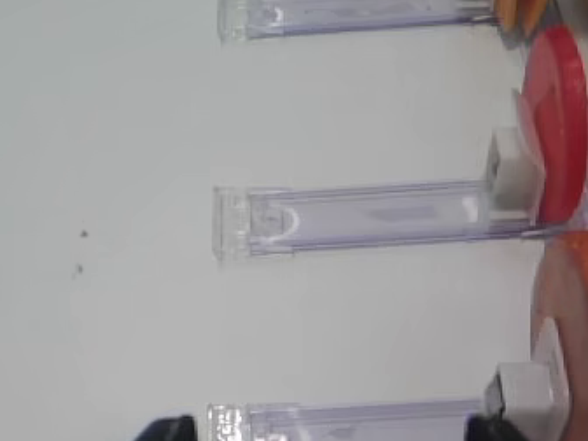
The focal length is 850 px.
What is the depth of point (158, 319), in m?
0.371
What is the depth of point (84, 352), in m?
0.363
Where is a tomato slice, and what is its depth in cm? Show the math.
Location: (557, 102)
Edges: (546, 30), (570, 216)
Apparent size = √((570 - 546)² + (216 - 30)²) = 188 px
True size ≈ 7.7 cm
Depth = focal length · true size / apparent size = 850 · 7.7 / 188 = 34.8 cm
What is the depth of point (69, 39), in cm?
48.3
